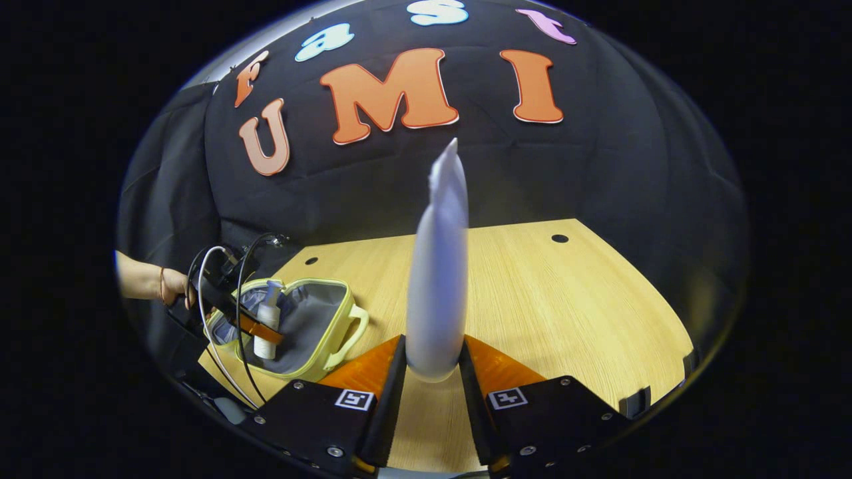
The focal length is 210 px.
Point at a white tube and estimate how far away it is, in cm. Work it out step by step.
Location: (439, 263)
Edges: (412, 258), (466, 261)
Span in the image = sqrt((466 - 412)^2 + (261 - 258)^2) = 54 px
Physical span: about 2.7 cm
Distance = focal length * physical span / span in the image = 210 * 2.7 / 54 = 10.5 cm
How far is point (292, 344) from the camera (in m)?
0.339
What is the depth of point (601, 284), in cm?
34.9
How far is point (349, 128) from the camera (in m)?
0.494
